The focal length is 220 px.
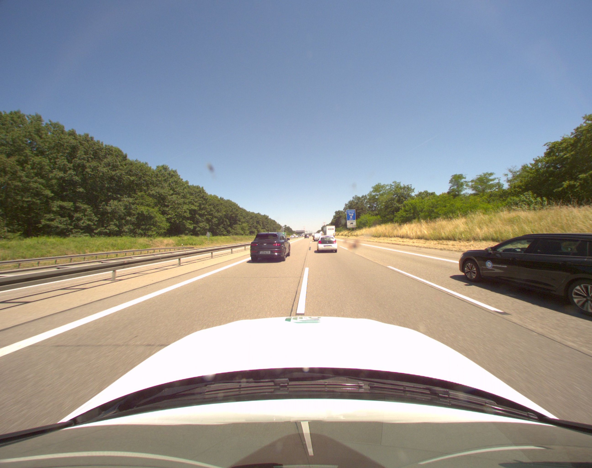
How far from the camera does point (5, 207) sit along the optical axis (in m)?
30.7

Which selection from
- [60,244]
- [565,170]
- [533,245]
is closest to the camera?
[533,245]

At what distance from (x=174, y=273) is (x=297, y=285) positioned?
5881 mm

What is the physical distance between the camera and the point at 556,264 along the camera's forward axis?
4388 mm

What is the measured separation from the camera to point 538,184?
2048cm

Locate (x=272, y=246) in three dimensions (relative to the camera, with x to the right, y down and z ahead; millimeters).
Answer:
(-1283, 661, 10379)

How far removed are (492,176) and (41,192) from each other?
6570cm

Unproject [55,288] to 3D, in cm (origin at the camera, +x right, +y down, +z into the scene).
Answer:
(-780, 176, 706)

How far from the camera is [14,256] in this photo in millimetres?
20780

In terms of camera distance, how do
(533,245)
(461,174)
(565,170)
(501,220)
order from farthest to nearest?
(461,174) > (565,170) > (501,220) > (533,245)

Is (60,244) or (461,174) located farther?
(461,174)

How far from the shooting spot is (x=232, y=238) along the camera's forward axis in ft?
261

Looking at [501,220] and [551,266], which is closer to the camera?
[551,266]

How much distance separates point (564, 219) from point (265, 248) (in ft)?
55.2

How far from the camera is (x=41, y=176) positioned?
37.0m

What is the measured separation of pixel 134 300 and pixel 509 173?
3919 centimetres

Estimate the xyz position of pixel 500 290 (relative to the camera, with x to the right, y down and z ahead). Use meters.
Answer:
(4.98, 1.41, 5.49)

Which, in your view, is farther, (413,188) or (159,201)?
(159,201)

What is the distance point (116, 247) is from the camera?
104 ft

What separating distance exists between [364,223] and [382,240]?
108 feet

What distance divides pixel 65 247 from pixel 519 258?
128 feet

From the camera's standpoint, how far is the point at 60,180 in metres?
34.4

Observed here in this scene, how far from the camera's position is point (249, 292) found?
19.4 ft
